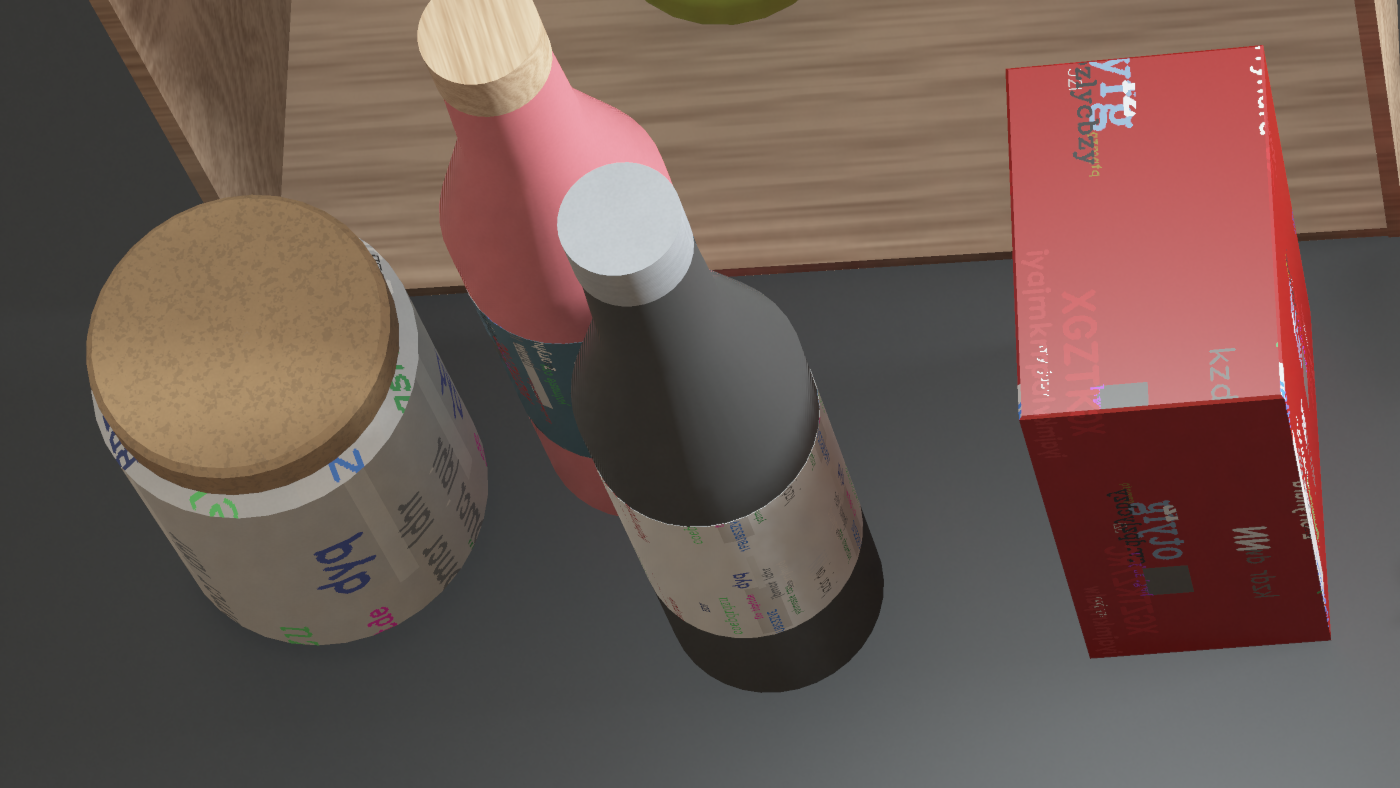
Q1. Give me the range from the camera to the jar at column 286, row 419. Reply in plain English.
A1. 4.8 ft or so.

Q2. How far away does the bottle at column 714, row 445 sit from the point where this was shot? Reply in plain English.
A2. The depth is 4.6 ft.

Q3. How far is the box at column 1167, row 351 from point column 863, row 466? Reply in plain English.
A3. I'd say 0.6 ft.

Q4. Which would the camera see as farther away: the box at column 1167, row 351 or point column 1026, row 2? Reply in plain English.
A4. Point column 1026, row 2.

Q5. Estimate the real-world distance between the bottle at column 714, row 445 and the jar at column 286, row 419. Reply in plain English.
A5. Roughly 0.4 ft in a straight line.

